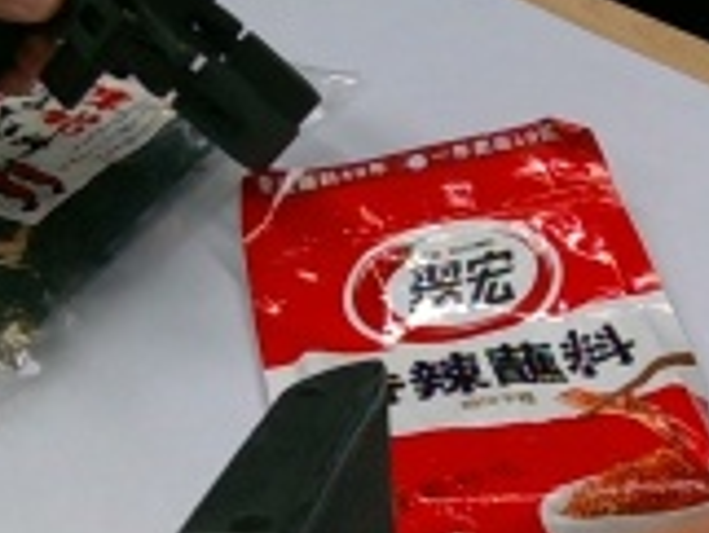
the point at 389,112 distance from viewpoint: 52 centimeters.
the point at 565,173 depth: 41 centimeters.
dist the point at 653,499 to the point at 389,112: 29 centimeters.
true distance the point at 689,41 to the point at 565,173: 24 centimeters.
